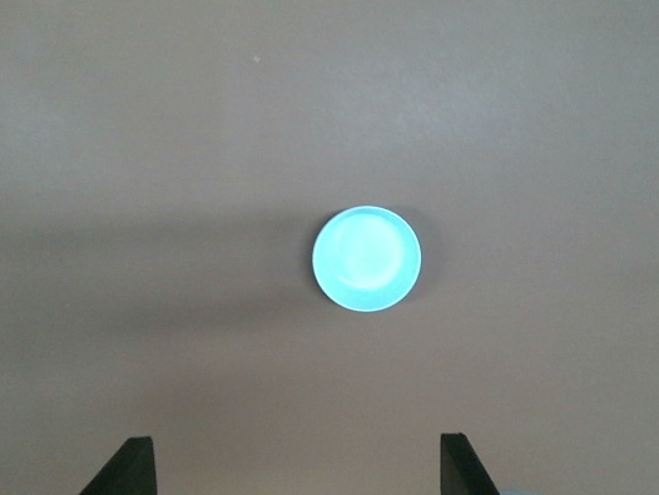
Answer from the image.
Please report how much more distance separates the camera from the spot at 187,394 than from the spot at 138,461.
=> 0.487m
